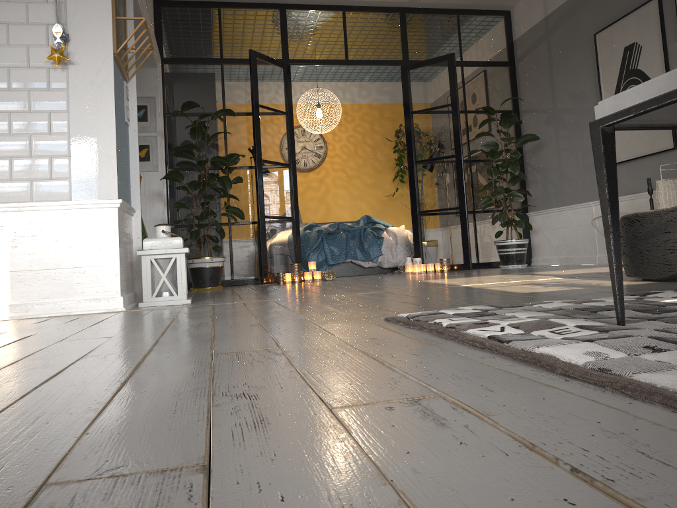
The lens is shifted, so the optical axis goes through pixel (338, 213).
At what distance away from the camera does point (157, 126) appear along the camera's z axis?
5808mm

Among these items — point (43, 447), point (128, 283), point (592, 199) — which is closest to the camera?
point (43, 447)

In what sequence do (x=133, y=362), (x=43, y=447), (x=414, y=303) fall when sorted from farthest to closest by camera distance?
(x=414, y=303), (x=133, y=362), (x=43, y=447)

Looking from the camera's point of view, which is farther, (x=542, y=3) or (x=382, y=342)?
(x=542, y=3)

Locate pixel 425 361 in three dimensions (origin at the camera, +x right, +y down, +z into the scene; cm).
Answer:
(16, 27, 107)

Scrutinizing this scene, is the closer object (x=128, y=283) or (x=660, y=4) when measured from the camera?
(x=128, y=283)

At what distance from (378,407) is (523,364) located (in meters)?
0.35

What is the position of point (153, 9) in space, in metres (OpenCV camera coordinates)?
(-1.89, -2.09, 5.97)

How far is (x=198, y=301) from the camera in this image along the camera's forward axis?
3507 millimetres

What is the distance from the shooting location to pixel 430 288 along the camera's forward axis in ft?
11.1

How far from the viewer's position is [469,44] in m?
6.76

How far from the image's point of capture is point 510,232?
6.66m

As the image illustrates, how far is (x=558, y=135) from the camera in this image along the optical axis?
19.9 feet

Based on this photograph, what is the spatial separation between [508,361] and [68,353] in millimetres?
1121

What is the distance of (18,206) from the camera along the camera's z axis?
119 inches

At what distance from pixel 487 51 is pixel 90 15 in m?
4.82

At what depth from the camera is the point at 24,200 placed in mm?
3039

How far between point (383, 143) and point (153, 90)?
4.27 meters

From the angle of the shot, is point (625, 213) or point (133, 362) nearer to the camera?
point (133, 362)

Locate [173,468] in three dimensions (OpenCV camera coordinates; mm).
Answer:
(-167, 258, 592)

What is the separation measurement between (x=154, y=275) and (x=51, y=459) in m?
2.83

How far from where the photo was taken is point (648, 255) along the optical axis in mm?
2758

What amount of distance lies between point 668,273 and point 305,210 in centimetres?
653
